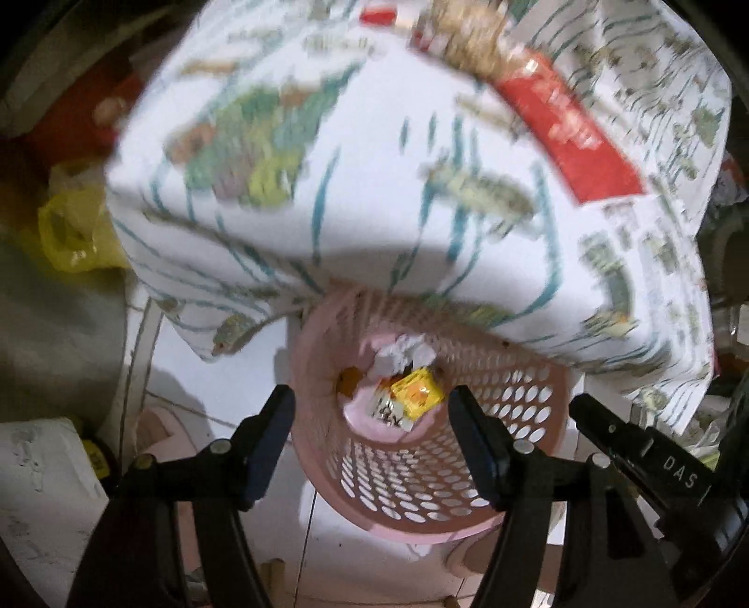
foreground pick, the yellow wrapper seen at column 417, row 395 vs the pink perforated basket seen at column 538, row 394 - the pink perforated basket
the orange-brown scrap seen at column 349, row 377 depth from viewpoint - 38.8cm
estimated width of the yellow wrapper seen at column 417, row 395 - 5.8cm
